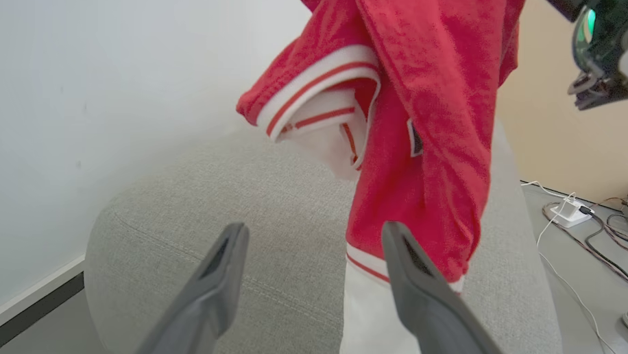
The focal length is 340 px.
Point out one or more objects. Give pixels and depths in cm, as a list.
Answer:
- sofa [278, 274]: 32.5 cm

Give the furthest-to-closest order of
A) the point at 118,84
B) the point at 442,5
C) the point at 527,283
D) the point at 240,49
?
the point at 240,49, the point at 118,84, the point at 527,283, the point at 442,5

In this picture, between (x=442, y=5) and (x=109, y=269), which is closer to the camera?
(x=442, y=5)

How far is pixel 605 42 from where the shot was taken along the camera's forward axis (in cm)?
15.3

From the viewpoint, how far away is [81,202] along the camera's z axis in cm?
59.5

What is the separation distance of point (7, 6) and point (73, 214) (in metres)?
0.34

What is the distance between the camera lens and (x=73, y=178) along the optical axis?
0.56 meters

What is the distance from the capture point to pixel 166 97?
2.348 ft

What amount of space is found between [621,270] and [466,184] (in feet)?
4.13

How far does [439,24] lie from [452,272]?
0.12 metres

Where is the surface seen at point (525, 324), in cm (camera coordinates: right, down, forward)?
(20.6, 14.3, 31.2)

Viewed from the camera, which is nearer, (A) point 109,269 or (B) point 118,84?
(A) point 109,269

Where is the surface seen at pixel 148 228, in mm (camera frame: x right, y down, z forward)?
(-184, 57, 362)

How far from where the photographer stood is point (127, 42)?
1.946 feet

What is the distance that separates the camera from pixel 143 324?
0.36m

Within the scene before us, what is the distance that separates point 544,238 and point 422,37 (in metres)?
1.23

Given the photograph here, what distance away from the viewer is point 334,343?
0.953ft

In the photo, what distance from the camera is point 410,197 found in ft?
0.58
